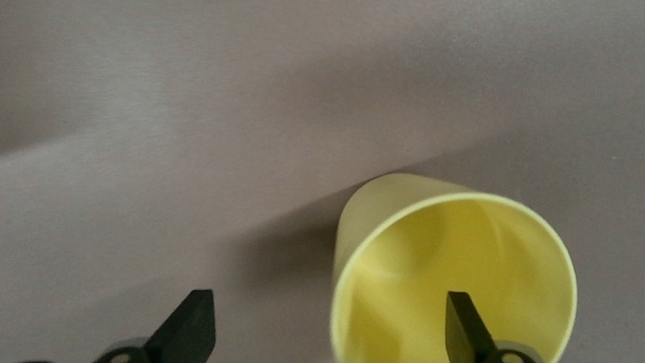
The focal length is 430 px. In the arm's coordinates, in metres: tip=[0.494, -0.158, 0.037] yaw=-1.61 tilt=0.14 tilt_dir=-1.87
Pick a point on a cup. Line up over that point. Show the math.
Cup: pixel (420, 238)
Going straight down, the gripper lands at: (323, 278)
Gap right in the picture ≈ 0.046 m
Gap up in the picture ≈ 0.018 m
Picture right, in the arm's axes = (cos(yaw), sin(yaw)) = (cos(-1.61), sin(-1.61)) = (-0.039, -0.999)
Picture up, in the arm's axes = (-sin(yaw), cos(yaw)) = (0.999, -0.039)
Move = gap right * picture right + gap up * picture up = 0.046 * (-0.039, -0.999) + 0.018 * (0.999, -0.039) = (0.016, -0.047) m
Target = tip + move = (0.494, -0.158) + (0.016, -0.047) = (0.510, -0.205) m
Length of the move = sqrt(0.016^2 + (-0.047)^2) = 0.050 m
Already lined up (within 0.02 m)? 0.050 >= 0.02, so no
